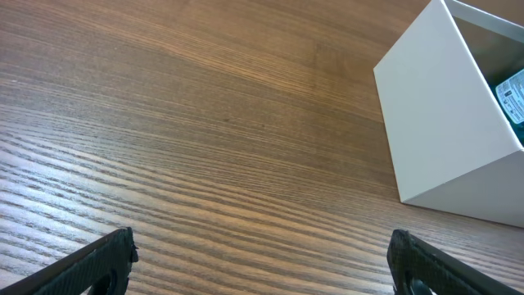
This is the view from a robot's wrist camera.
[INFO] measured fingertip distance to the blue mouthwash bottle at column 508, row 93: 368 millimeters
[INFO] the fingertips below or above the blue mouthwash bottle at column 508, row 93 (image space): below
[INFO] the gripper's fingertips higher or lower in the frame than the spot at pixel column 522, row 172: lower
